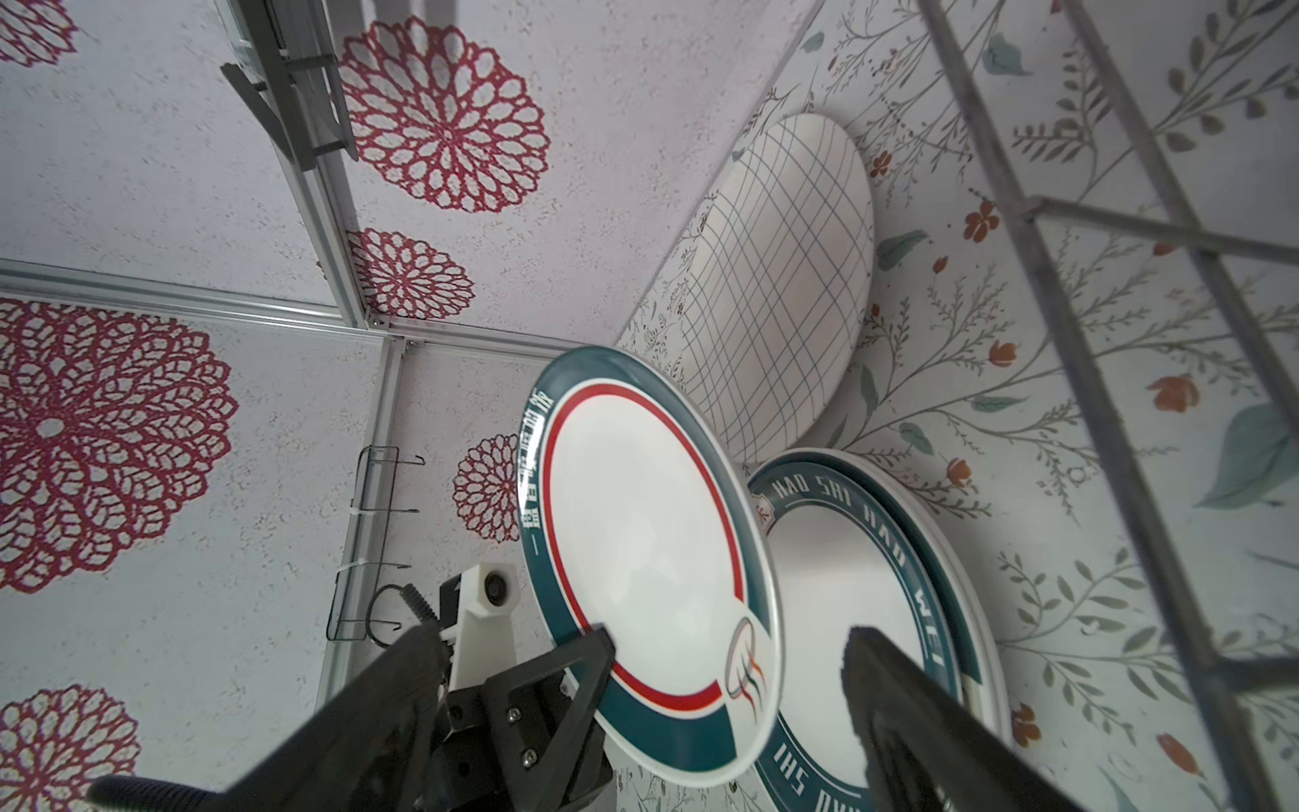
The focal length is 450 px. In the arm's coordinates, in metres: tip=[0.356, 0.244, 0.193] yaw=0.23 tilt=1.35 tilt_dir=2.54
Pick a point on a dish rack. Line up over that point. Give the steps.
Dish rack: pixel (1184, 616)
Where the gripper would land: (1184, 630)
Gap right in the image: about 0.001 m
Gap up in the image: about 0.004 m
Image right, in the arm's axes = (cos(yaw), sin(yaw)) = (cos(0.23), sin(0.23)) = (0.974, 0.228)
Image up, in the arm's axes = (-sin(yaw), cos(yaw)) = (-0.228, 0.974)
Move = gap right * image right + gap up * image up = 0.001 * (0.974, 0.228) + 0.004 * (-0.228, 0.974) = (0.000, 0.004) m
New position = tip + move = (0.356, 0.244) + (0.000, 0.004) = (0.356, 0.248) m
Length of the move = sqrt(0.000^2 + 0.004^2) = 0.004 m
Already lined up (within 0.02 m)? 0.004 < 0.02, so yes
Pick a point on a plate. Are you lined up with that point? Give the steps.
Plate: pixel (638, 522)
Where the gripper would land: (1184, 630)
Gap right in the image: about -0.108 m
Gap up in the image: about 0.035 m
Image right, in the arm's axes = (cos(yaw), sin(yaw)) = (cos(0.23), sin(0.23)) = (0.974, 0.228)
Image up, in the arm's axes = (-sin(yaw), cos(yaw)) = (-0.228, 0.974)
Move = gap right * image right + gap up * image up = -0.108 * (0.974, 0.228) + 0.035 * (-0.228, 0.974) = (-0.113, 0.009) m
New position = tip + move = (0.356, 0.244) + (-0.113, 0.009) = (0.243, 0.253) m
Length of the move = sqrt((-0.113)^2 + 0.009^2) = 0.113 m
Lined up (within 0.02 m)? 0.113 >= 0.02, so no
